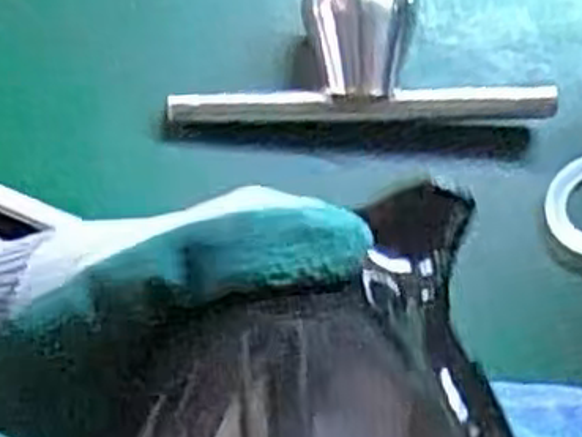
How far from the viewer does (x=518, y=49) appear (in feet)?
1.928

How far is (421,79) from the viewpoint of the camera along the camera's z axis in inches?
22.21

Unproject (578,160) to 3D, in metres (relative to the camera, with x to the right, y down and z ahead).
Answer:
(0.151, -0.032, 0.566)

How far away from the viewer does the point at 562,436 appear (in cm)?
47.1

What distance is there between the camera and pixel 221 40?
2.005 feet

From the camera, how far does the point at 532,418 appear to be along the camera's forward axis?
47.3cm

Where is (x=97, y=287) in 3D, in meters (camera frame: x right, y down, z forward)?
(-0.051, 0.018, 0.274)

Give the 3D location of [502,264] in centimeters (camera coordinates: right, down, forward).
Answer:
(11.2, 2.4, 57.5)

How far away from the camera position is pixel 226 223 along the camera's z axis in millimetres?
266

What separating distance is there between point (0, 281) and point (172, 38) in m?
0.355

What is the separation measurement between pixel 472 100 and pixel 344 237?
12.02 inches

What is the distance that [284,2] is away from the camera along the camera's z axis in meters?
0.610

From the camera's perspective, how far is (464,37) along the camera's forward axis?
23.43 inches

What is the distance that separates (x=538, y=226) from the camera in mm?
567
